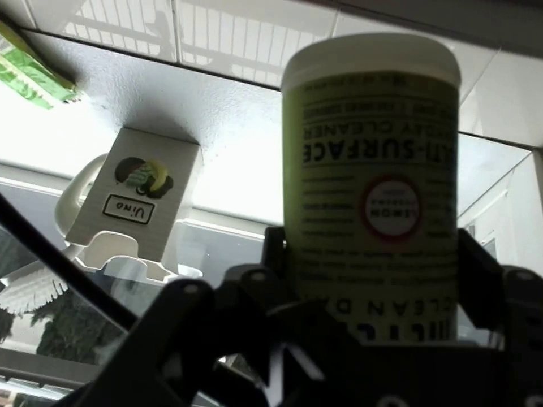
Compare the depth of pixel <172, 128> and pixel <500, 265>. Which is farther? Answer: pixel <172, 128>
Compare the depth of pixel <207, 49> and pixel <115, 209>. Which is farther? Answer: pixel <115, 209>
Compare the depth of pixel <140, 92> and pixel <413, 194>. Which is farther? Answer: pixel <140, 92>
How far back from the lens is pixel <108, 221>? A rough figure will do. Answer: about 50 cm
Could you tell me how far apart pixel <207, 49> and pixel <500, 265> really are? A rough figure will do. Answer: about 38 cm
